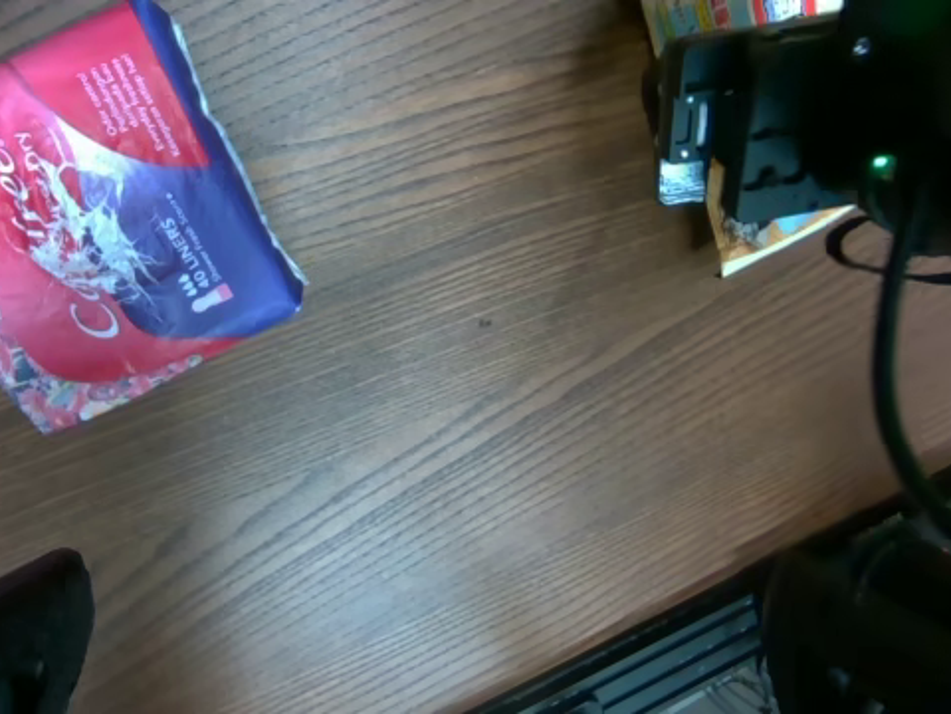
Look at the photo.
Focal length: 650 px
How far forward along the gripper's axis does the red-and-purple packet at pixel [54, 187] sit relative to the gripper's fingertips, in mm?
163 millimeters.
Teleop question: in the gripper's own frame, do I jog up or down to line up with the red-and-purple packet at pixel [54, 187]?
Up.
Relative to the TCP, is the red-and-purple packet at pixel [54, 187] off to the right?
No.
